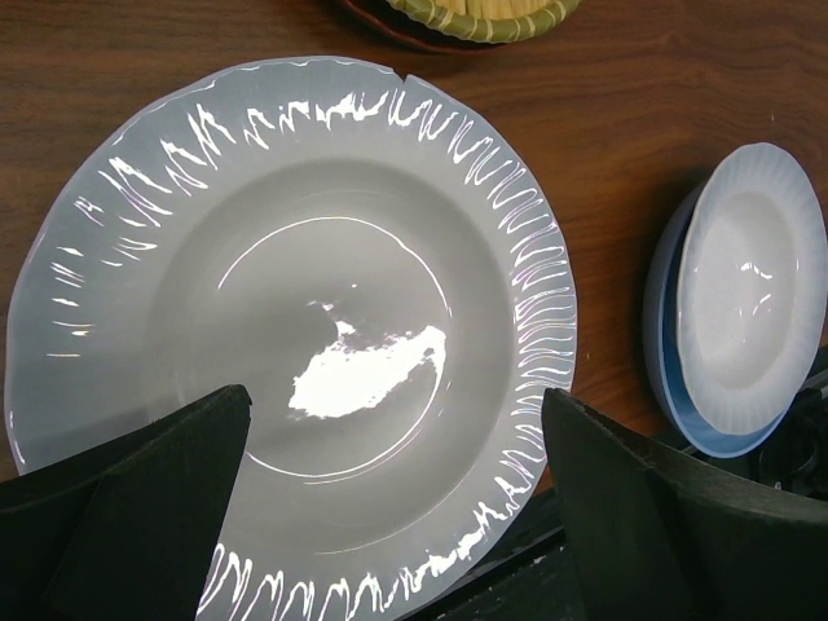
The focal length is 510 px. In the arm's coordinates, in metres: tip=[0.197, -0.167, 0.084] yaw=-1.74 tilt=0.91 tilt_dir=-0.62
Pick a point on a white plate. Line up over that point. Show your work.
White plate: at (754, 259)
Spot straight below the gripper: (320, 366)
Error right in the picture ≈ 0.311 m
Error up in the picture ≈ 0.054 m
Picture right, in the arm's axes = (cos(yaw), sin(yaw)) = (cos(-1.74), sin(-1.74)) = (-0.168, -0.986)
Picture up, in the arm's axes = (-sin(yaw), cos(yaw)) = (0.986, -0.168)
Move = error right × picture right + error up × picture up = 0.311 × (-0.168, -0.986) + 0.054 × (0.986, -0.168) = (0.001, -0.316) m
Goal = tip + move = (0.197, -0.167) + (0.001, -0.316) = (0.198, -0.483) m
Length of the move = √(0.001² + (-0.316)²) = 0.316 m
Lined up to begin with (within 0.02 m)? 0.316 ≥ 0.02, so no
